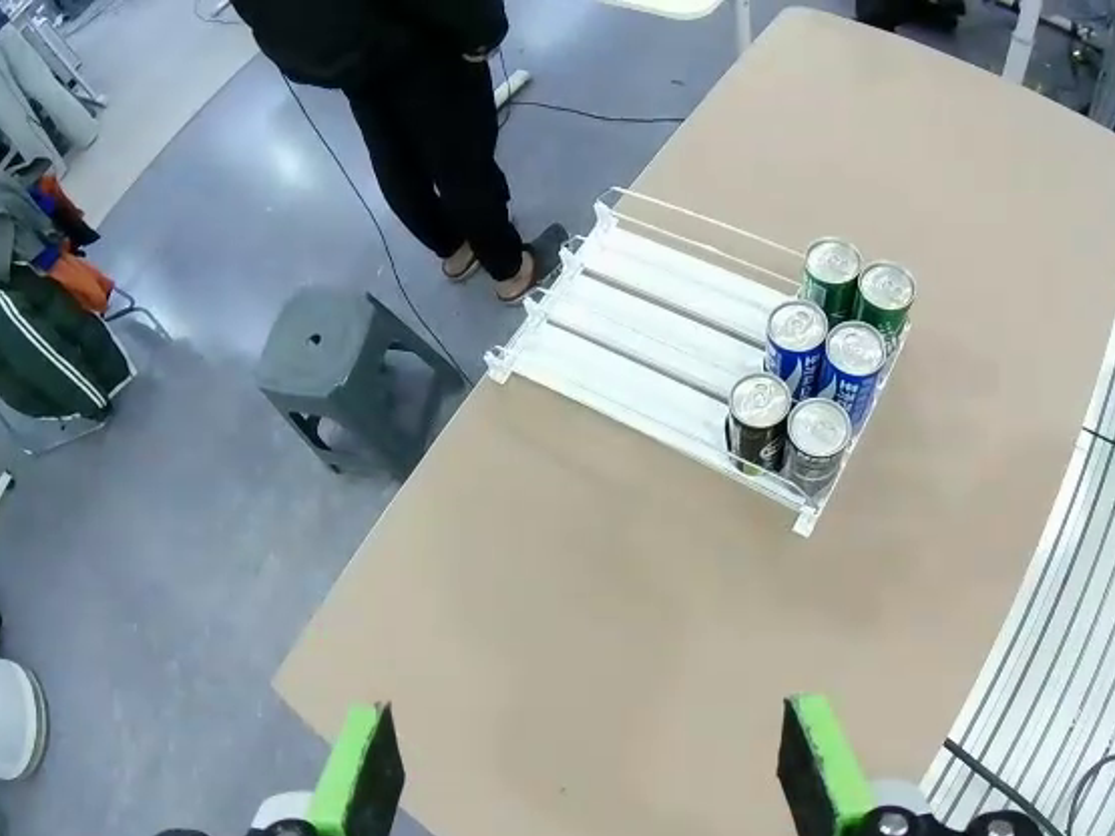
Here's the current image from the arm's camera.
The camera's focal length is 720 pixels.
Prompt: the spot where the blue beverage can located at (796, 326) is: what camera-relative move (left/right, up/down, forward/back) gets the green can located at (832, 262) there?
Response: 0.04 metres to the left, then 0.06 metres down, then 0.01 metres back

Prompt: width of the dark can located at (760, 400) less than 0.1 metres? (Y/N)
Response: Y

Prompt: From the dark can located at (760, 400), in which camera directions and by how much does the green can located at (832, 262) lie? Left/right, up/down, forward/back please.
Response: 0.07 metres to the right, then 0.13 metres up, then 0.01 metres forward

